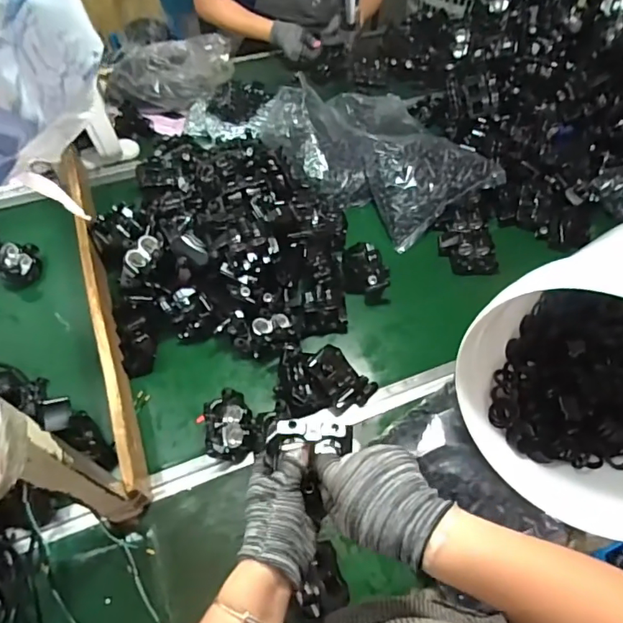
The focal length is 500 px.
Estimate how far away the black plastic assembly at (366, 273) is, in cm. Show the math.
Edge pixels: (367, 242), (367, 304)
True size ≈ 11.2 cm
Size in the image = 304 - 242 = 62 px
Depth = focal length × true size / size in the image = 500 × 11.2 / 62 = 90.3 cm
